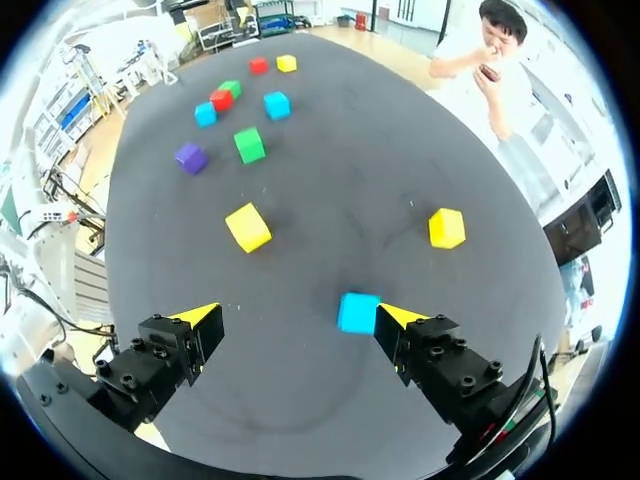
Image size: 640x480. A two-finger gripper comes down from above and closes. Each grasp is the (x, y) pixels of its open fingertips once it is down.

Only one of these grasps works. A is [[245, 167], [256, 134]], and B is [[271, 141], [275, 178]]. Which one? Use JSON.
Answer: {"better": "A", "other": "slips"}

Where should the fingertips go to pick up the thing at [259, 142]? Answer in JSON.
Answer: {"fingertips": [[232, 157], [270, 142]]}

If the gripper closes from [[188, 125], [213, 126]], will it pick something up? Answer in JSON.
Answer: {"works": false, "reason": "slips"}

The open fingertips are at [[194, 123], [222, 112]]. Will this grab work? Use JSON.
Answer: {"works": true}

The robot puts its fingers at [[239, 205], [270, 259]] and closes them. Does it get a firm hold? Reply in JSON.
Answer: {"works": true}

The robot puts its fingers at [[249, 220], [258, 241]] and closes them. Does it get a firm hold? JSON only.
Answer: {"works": false, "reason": "too_narrow"}

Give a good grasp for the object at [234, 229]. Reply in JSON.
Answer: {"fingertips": [[230, 246], [272, 218]]}

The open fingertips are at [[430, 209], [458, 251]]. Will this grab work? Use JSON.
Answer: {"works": true}

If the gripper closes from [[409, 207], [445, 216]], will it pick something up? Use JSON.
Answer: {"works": false, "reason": "finger_hits_object"}

